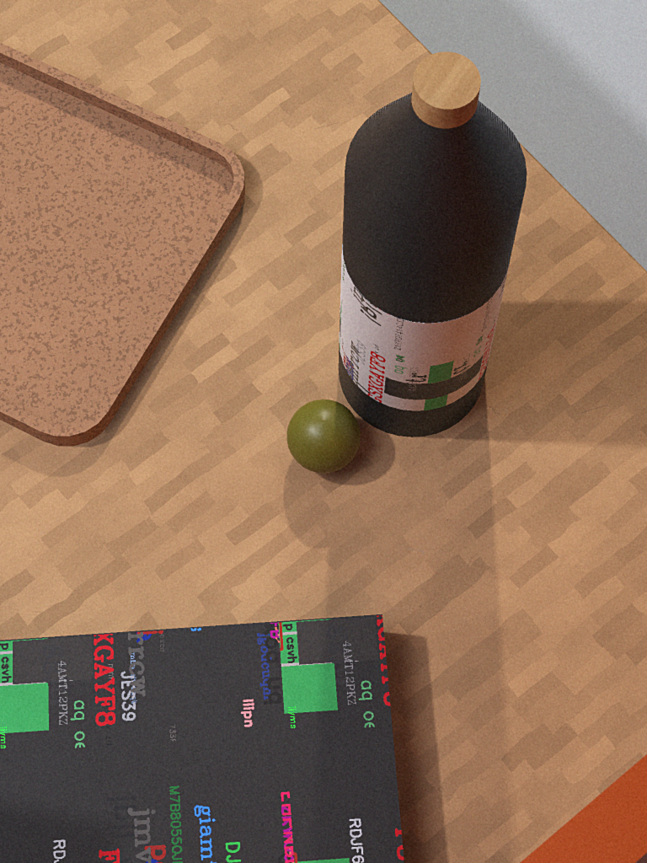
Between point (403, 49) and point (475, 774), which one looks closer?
point (475, 774)

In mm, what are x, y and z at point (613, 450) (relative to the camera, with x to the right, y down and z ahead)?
(171, 11, 1073)

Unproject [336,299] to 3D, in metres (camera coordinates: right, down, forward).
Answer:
(0.008, -0.081, 1.110)

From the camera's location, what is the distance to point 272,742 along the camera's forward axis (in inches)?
38.19

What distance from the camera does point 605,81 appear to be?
204.3cm

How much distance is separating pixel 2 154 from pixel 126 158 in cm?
7.9

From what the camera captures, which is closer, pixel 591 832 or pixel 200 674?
pixel 591 832

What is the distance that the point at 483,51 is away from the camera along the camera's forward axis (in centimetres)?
205.7

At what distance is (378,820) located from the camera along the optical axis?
95.5 cm

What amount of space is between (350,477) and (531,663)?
0.496 ft

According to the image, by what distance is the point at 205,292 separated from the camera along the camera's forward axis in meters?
1.111

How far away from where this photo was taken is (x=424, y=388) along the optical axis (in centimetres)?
100.9

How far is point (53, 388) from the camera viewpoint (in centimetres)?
108.3

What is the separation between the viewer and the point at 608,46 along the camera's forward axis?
6.759 feet

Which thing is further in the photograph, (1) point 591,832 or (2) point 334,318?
(2) point 334,318

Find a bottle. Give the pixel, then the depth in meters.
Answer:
(426, 250), 0.860 meters

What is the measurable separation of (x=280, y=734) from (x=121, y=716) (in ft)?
0.282

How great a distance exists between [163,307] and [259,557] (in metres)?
0.164
